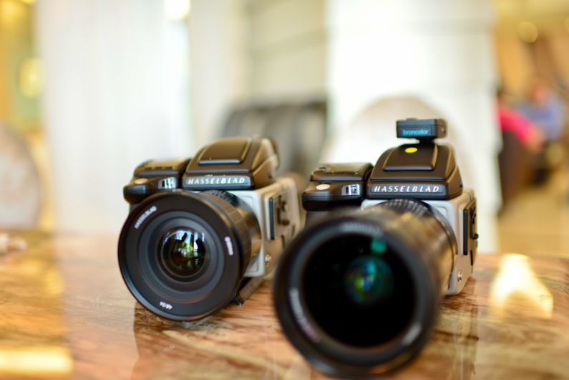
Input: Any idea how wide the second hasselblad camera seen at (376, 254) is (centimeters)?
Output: Roughly 12.3 cm.
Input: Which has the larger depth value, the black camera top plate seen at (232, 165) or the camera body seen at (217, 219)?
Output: The black camera top plate.
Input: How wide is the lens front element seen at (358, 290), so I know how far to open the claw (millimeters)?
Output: Roughly 74 mm.
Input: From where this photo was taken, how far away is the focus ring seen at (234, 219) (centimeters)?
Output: Roughly 63.3 cm.
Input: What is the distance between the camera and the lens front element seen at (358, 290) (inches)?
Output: Roughly 22.9 in.
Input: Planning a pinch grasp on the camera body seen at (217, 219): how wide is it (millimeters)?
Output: Roughly 157 mm.
